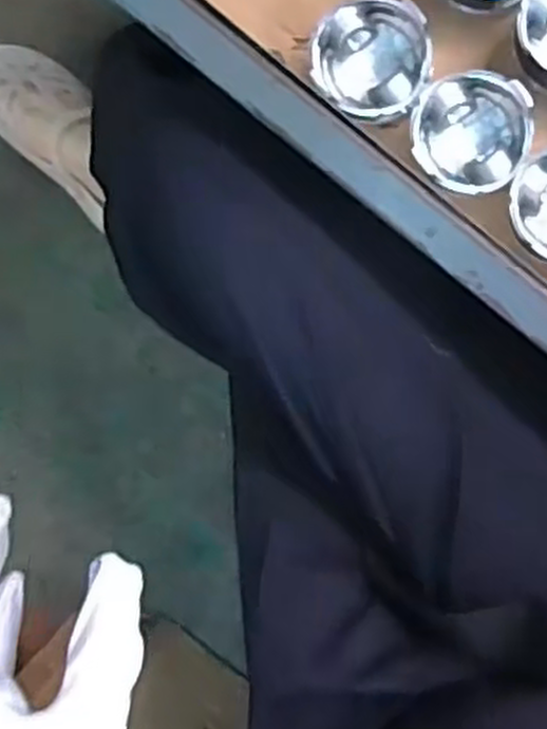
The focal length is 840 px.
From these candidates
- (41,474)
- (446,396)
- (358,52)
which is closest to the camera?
(446,396)

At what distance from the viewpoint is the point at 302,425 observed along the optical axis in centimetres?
41.9

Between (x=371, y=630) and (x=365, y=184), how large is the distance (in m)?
0.232

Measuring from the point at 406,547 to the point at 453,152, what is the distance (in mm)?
311

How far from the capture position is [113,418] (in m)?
1.120

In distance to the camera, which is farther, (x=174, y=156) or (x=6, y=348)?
(x=6, y=348)

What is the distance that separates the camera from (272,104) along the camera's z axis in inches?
13.37

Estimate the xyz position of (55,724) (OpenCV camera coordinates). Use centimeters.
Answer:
(-7.2, 12.2, 33.4)

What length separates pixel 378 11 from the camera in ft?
1.907

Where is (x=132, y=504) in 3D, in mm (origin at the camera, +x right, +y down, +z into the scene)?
(-155, 156, 1063)

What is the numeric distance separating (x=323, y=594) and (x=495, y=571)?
0.316 feet

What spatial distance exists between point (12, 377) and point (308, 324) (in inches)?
25.57

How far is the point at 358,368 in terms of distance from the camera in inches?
15.36

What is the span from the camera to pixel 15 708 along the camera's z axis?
1.094 ft

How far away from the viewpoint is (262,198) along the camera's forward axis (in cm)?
36.6

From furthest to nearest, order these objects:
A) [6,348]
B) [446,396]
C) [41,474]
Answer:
[41,474], [6,348], [446,396]

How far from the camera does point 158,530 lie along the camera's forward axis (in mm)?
1086

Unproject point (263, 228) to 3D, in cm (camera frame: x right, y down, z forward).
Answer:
(-0.3, -6.1, 37.1)

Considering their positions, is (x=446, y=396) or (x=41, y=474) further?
(x=41, y=474)

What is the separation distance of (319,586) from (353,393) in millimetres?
116

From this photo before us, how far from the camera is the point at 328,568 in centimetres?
45.6

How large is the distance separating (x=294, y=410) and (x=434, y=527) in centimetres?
8.8
